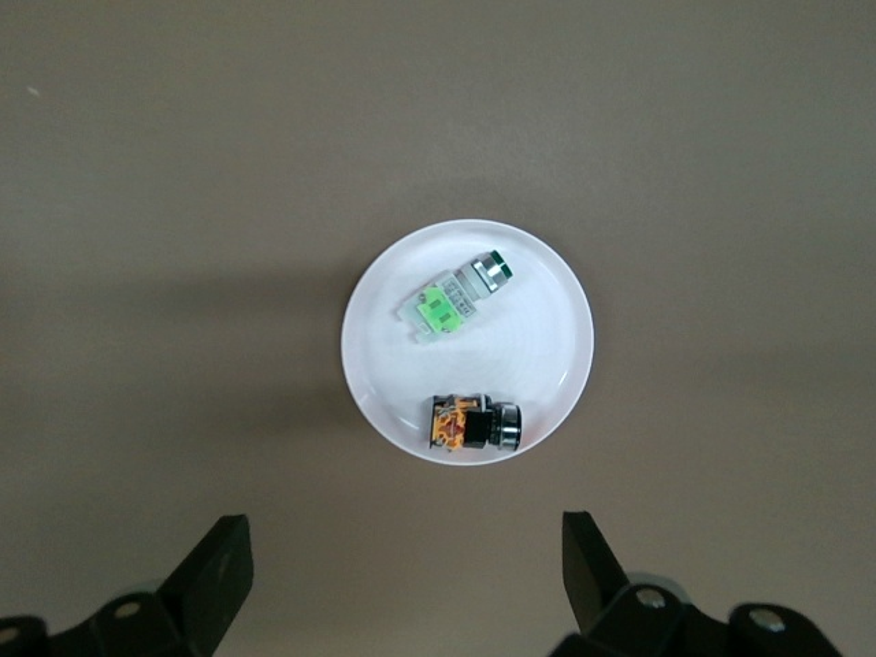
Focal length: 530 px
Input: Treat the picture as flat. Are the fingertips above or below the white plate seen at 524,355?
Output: below
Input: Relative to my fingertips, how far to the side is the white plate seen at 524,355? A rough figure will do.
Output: right by 8 centimetres
